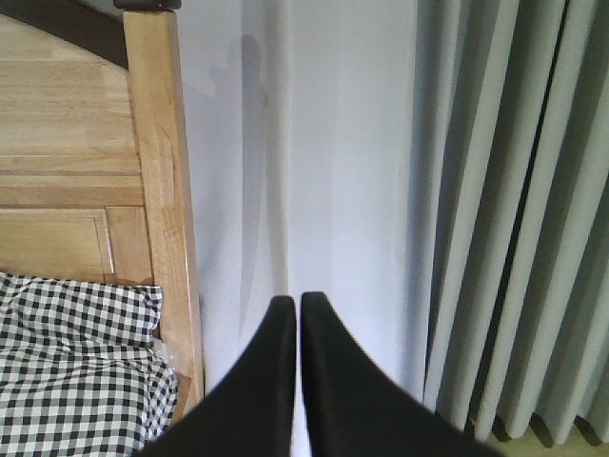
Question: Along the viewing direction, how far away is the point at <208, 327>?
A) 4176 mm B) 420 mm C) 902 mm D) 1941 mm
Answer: C) 902 mm

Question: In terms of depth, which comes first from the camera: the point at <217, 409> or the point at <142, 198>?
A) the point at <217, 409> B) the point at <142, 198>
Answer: A) the point at <217, 409>

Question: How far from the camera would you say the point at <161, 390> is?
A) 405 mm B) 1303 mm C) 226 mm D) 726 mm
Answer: D) 726 mm

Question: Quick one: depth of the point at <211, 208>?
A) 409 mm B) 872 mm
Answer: B) 872 mm

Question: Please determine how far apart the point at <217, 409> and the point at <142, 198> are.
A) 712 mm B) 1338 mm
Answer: A) 712 mm

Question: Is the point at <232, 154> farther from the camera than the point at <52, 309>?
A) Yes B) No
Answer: A) Yes

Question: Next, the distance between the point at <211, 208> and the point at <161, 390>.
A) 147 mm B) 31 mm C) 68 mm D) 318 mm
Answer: D) 318 mm

